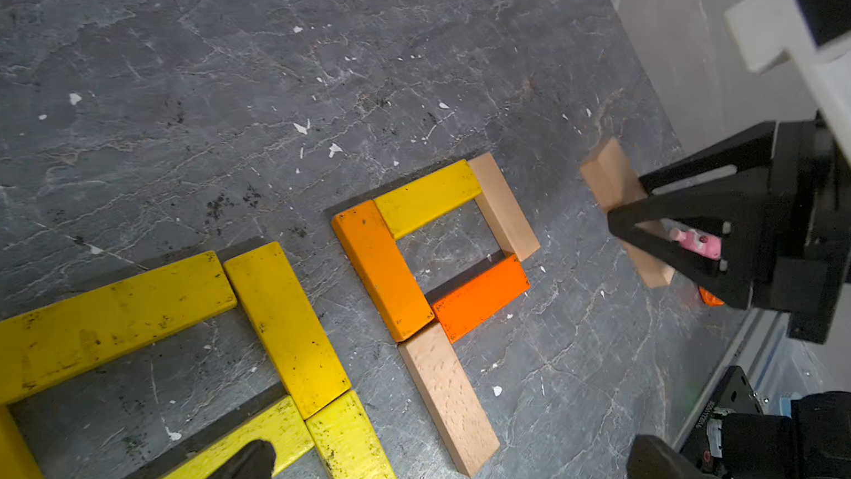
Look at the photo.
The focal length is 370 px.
1. Tell me how far the end effector's fingertips are from the yellow block at pixel (31,350). Round it.
0.18 meters
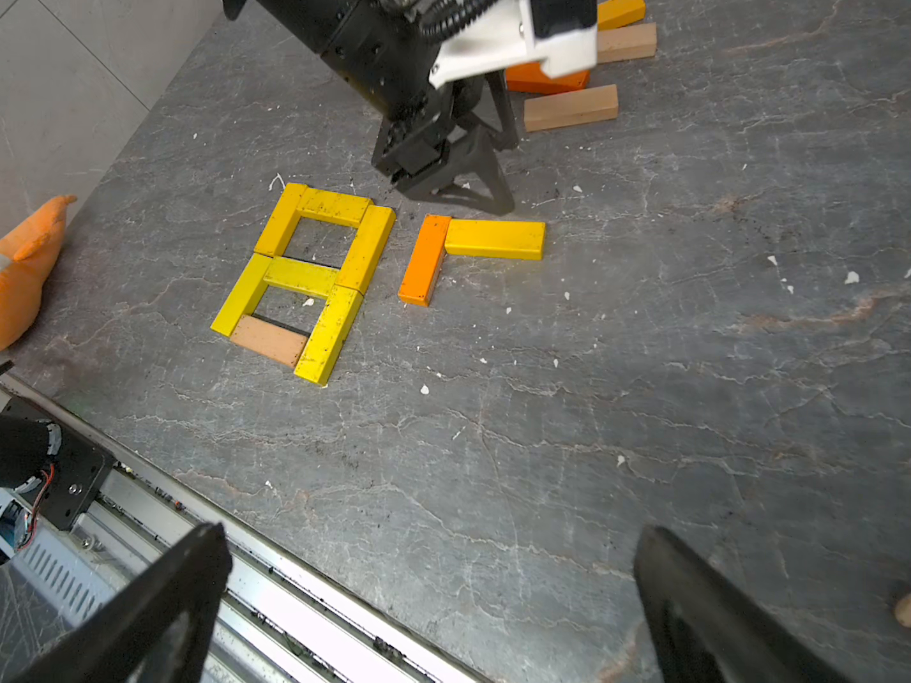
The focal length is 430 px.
2. Tell me how far the end effector's fingertips are from the yellow block at pixel (321,352). Round it.
0.32 meters
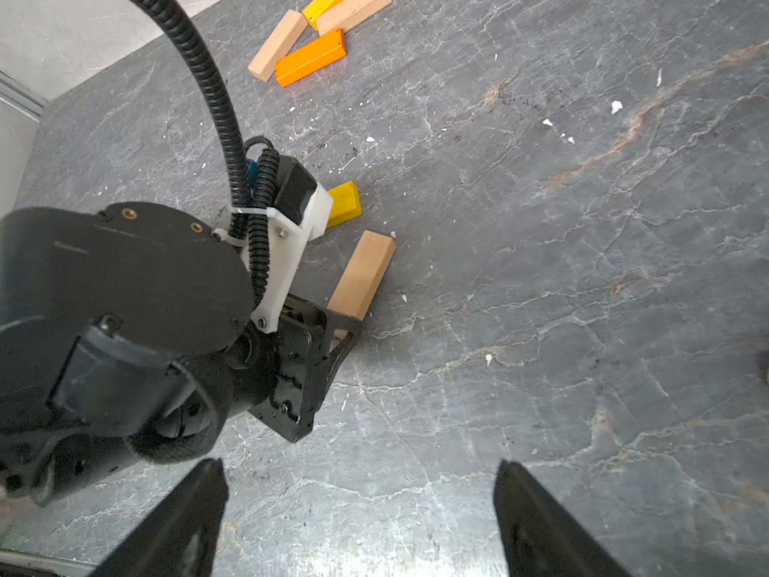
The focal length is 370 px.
3. Tell me how far the end effector's fingertips are from the orange block at pixel (326,51). Round it.
0.43 meters
